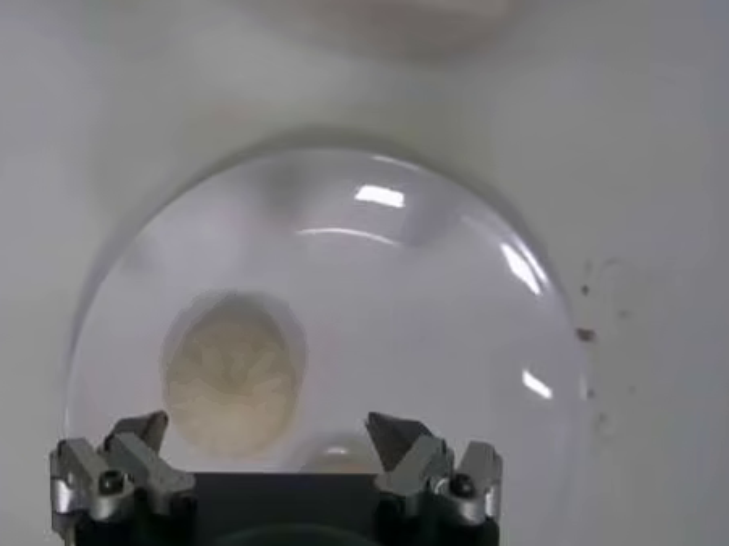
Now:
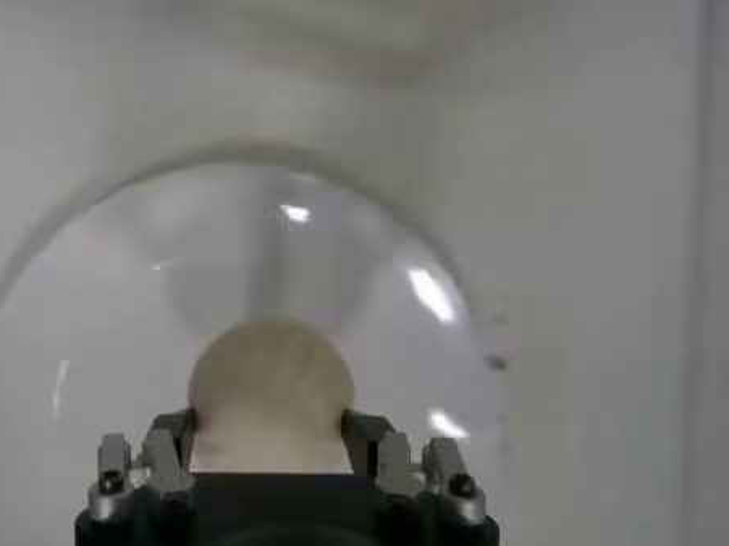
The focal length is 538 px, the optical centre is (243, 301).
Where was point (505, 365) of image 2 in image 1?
[594, 338]
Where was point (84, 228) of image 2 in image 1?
[167, 222]
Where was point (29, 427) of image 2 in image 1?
[125, 415]
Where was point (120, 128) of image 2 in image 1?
[192, 125]
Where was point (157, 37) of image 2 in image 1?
[222, 34]
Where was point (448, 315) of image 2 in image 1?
[530, 285]
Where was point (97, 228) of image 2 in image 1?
[179, 222]
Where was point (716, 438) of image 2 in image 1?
out of view
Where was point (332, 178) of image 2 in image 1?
[402, 158]
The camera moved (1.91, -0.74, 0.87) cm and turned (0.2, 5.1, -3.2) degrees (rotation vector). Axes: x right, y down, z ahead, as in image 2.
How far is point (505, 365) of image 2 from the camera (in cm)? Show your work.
In image 1: (594, 338)
Lens distortion: small
Without the rotation = (594, 338) rotated by (-0.2, -5.1, 3.2) degrees = (527, 355)
Shift in x = 527 − 505 = 22 px
Pixels from centre = 527 − 243 = 284 px
Depth = (focal length × move right − pixels from centre × move ahead) ÷ shift = (538 × 1.91 − 284 × 0.87) ÷ 22 = (1027.58 − 247.08) ÷ 22 = 780.5 ÷ 22 = 35.5 cm
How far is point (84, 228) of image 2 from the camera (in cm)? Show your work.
In image 1: (167, 222)
Lens distortion: small
Without the rotation = (167, 222) rotated by (-0.2, -5.1, 3.2) degrees = (122, 217)
Shift in x = 122 − 84 = 38 px
Pixels from centre = 122 − 243 = -121 px
Depth = (focal length × move right − pixels from centre × move ahead) ÷ shift = (538 × 1.91 − (-121) × 0.87) ÷ 38 = (1027.58 − (-105.27)) ÷ 38 = 1132.85 ÷ 38 = 29.8 cm
